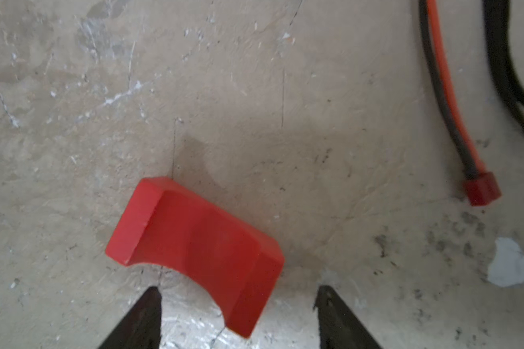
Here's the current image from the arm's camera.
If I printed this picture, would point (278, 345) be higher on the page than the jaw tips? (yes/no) no
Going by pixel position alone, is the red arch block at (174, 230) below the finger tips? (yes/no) no
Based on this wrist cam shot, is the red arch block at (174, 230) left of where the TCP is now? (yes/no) yes
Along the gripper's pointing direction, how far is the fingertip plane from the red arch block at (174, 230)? approx. 1 inch
